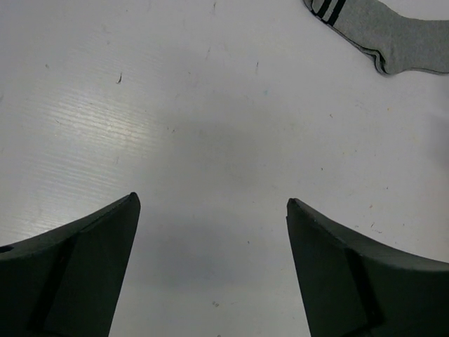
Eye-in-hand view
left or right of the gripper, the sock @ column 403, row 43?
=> right
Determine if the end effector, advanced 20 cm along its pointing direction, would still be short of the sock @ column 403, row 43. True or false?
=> True.
